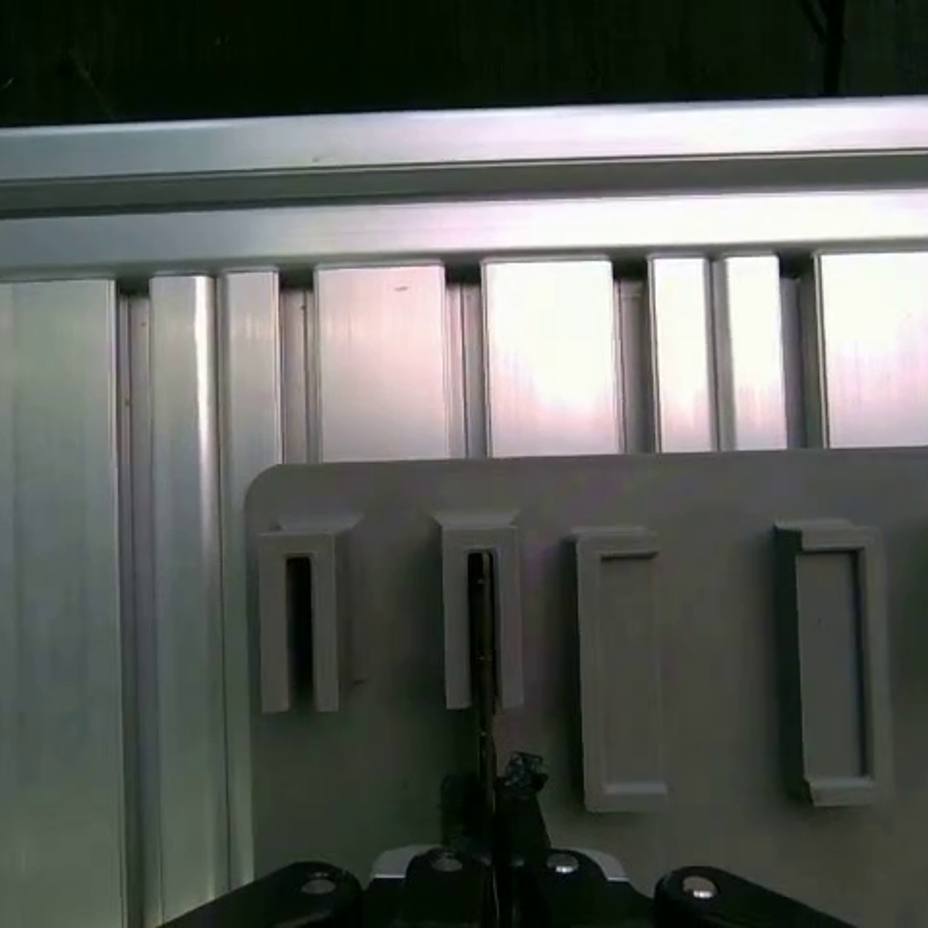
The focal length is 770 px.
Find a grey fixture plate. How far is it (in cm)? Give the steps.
Position in the image: (698, 666)
Endpoints: (647, 457), (655, 876)
Size in pixels = √((655 − 647)² + (876 − 457)²) = 419 px
True size ≈ 9.5 cm
Distance = focal length × true size ÷ size in pixels = 770 × 9.5 ÷ 419 = 17.5 cm
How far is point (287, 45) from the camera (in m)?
1.00
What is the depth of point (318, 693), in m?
0.15
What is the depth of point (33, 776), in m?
0.18
